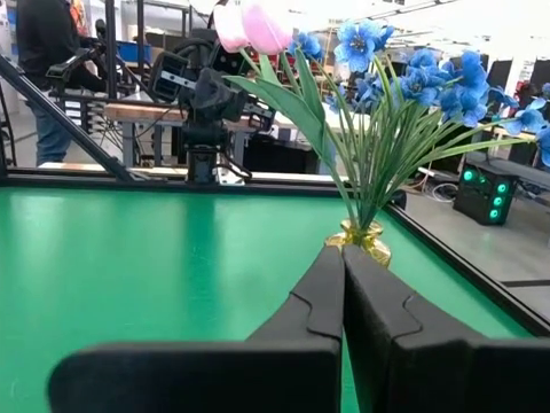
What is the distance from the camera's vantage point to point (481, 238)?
281.9 cm

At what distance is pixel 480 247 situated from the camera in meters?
2.649

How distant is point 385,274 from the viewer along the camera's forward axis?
0.268ft

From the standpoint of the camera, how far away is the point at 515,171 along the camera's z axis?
3.053 m

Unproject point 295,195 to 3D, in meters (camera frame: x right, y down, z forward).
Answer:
(0.043, -0.023, 0.773)

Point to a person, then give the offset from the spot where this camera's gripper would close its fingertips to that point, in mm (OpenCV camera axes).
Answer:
(42, 68), offset (-1275, -769, 1969)

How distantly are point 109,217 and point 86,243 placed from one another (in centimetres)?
9.2

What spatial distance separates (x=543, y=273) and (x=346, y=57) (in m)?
2.730

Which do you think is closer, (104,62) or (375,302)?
(375,302)

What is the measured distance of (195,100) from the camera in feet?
1.817

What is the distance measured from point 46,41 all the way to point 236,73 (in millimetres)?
2001

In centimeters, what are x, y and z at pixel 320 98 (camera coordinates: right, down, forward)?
(3.8, -9.1, 30.9)

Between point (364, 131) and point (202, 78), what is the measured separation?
28.4cm

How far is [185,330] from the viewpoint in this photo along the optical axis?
1.184ft

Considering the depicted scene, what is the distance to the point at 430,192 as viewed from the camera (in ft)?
12.568

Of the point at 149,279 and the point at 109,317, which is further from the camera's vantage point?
the point at 149,279

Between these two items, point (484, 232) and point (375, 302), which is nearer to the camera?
point (375, 302)

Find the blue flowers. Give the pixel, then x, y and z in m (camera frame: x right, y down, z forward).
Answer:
[414, 79], at (0.116, -0.105, 0.301)

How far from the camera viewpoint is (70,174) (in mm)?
716
